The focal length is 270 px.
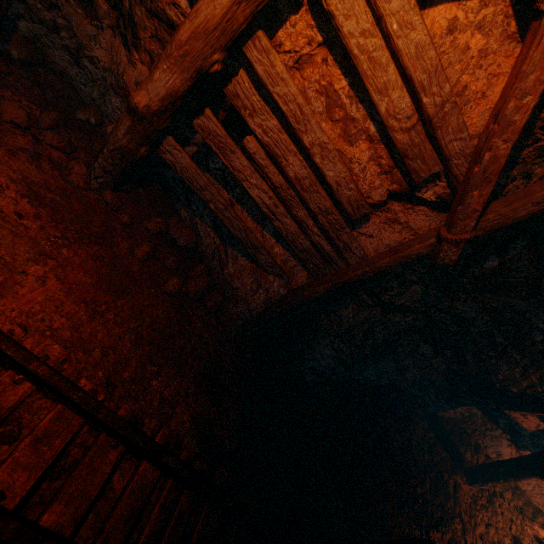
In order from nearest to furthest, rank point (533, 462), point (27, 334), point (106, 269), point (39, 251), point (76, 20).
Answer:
point (27, 334) → point (39, 251) → point (106, 269) → point (76, 20) → point (533, 462)

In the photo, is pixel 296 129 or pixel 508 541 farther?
pixel 508 541

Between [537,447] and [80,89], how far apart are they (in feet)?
32.4

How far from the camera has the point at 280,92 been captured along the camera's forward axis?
2459 millimetres

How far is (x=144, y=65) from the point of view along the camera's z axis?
297 cm

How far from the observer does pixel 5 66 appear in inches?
114

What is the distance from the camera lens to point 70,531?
1.83m

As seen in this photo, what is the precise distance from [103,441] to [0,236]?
1837 mm

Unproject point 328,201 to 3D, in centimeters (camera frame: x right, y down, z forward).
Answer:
(61, -77, 296)

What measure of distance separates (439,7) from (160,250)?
3.55 m

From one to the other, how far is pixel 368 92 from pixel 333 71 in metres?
0.46

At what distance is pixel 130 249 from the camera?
3188 millimetres

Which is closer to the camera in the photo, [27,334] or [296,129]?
[27,334]

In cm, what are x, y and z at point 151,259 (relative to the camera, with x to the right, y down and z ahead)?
(-148, -15, 336)

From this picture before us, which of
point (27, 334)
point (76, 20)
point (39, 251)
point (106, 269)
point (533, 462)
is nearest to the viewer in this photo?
point (27, 334)

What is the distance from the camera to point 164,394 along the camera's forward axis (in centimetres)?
278

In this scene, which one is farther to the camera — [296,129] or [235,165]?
[235,165]

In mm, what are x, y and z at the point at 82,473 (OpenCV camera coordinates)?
(-1385, 1478, 1991)

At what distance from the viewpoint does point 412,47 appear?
2.10 metres

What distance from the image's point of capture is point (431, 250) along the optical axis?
275 cm

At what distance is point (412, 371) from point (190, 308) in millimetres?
4156

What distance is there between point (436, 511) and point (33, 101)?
25.2 ft

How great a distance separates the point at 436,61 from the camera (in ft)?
6.95
